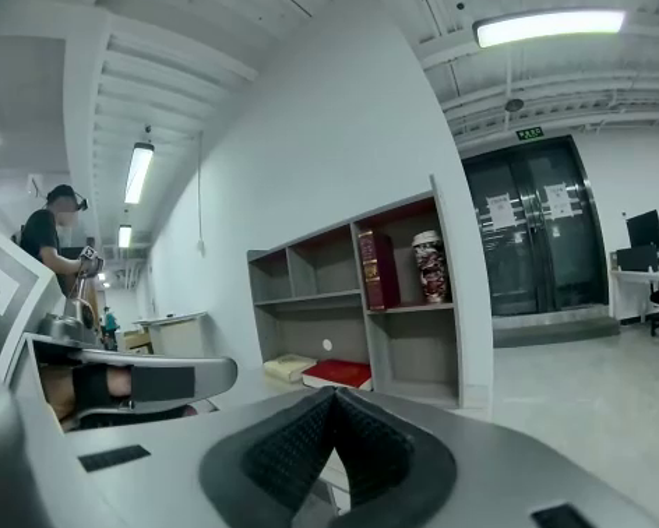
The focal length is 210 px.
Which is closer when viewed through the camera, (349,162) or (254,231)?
(349,162)

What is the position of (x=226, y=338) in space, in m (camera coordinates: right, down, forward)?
(-0.778, 0.549, 1.445)

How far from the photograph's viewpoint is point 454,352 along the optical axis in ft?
1.755

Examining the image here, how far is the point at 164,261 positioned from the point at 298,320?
118.49 inches

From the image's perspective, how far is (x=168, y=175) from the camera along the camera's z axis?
2.414m

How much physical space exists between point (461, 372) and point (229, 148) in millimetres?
1870

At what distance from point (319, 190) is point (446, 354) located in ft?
2.568

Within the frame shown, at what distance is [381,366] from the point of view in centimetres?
60.1

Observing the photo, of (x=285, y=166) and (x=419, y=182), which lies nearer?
(x=419, y=182)

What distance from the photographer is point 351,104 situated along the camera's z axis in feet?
2.576

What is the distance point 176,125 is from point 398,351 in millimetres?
2729

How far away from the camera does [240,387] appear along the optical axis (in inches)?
30.01

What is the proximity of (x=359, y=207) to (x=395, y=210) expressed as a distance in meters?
0.231

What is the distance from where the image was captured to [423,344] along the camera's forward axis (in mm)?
595

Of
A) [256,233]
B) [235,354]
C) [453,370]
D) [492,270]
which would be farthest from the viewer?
[492,270]

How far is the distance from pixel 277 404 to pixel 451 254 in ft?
1.579

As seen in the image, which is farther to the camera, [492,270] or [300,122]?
[492,270]

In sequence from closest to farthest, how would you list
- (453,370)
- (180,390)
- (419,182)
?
(180,390)
(453,370)
(419,182)

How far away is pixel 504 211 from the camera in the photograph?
8.192 ft

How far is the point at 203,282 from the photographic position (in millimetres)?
1705

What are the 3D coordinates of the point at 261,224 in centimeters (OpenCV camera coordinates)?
(-37.2, -22.1, 113.3)

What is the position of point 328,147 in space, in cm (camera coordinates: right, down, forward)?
(-0.7, -50.2, 85.4)

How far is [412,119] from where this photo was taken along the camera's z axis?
63.3 centimetres
